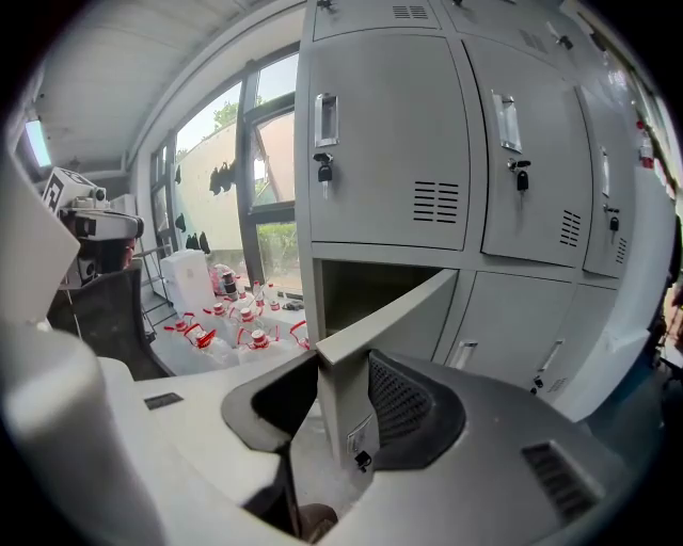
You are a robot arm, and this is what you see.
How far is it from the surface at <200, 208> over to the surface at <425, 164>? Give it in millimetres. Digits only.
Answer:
2063
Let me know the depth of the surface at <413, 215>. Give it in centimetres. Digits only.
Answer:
22.7
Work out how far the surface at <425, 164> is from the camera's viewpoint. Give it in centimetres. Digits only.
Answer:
19.6
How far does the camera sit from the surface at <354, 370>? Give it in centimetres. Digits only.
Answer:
10.2
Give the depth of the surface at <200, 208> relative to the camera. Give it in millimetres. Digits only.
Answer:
1336
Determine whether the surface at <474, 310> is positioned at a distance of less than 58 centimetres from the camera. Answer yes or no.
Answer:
Yes
